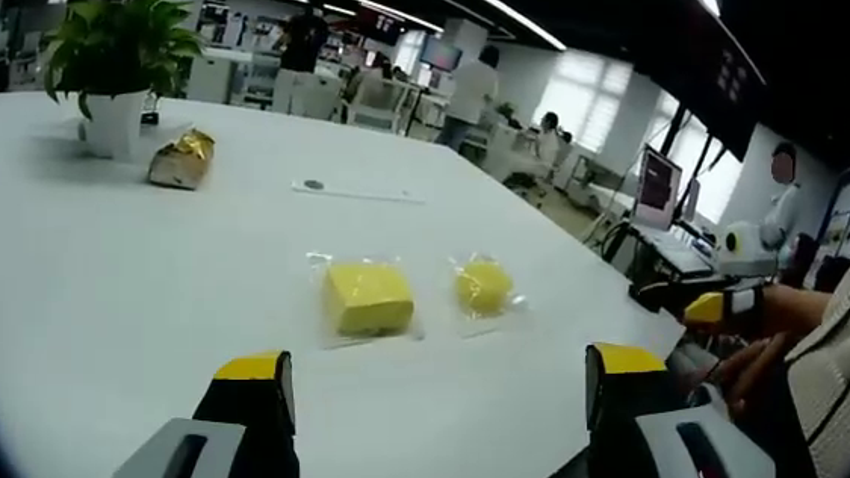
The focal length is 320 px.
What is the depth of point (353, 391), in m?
0.250
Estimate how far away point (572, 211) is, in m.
4.430
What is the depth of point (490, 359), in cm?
34.8
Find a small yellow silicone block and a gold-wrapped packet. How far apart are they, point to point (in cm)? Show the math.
Small yellow silicone block: at (368, 298), depth ≈ 31.7 cm
Gold-wrapped packet: at (180, 165), depth ≈ 39.0 cm
Difference in the image plane ≈ 38.0 cm
Depth difference = 39.0 - 31.7 = 7.3 cm
Distance = sqrt(difference in the image plane^2 + depth difference^2) = sqrt(38.0^2 + 7.3^2) = 38.7 cm
